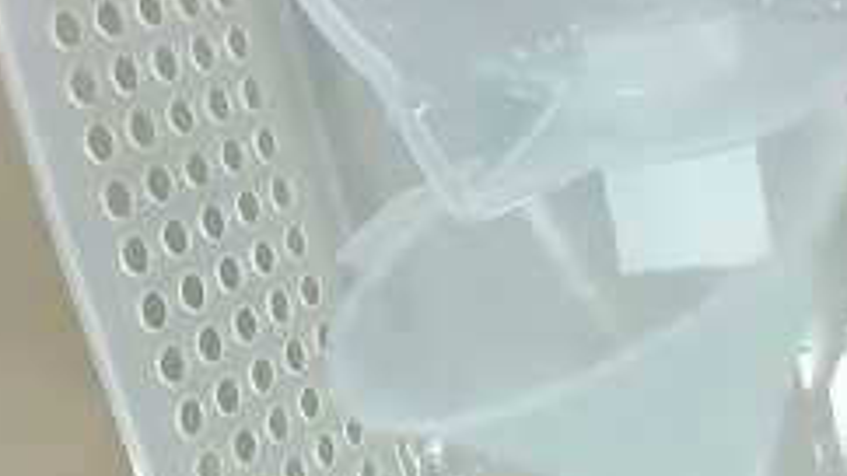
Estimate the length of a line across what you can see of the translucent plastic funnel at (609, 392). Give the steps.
Real size ≈ 10.9 cm
Edge pixels: (333, 385), (788, 397)
Size in the image = √((788 - 333)² + (397 - 385)²) = 455 px
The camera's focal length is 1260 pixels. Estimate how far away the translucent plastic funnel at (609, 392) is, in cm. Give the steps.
Depth = focal length × real size / size in the image = 1260 × 10.9 / 455 = 30.2 cm
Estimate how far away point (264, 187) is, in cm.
28.0
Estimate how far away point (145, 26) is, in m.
0.251
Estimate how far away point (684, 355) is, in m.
0.282
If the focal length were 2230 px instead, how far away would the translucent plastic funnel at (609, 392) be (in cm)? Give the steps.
Depth = focal length × real size / size in the image = 2230 × 10.9 / 455 = 53.4 cm
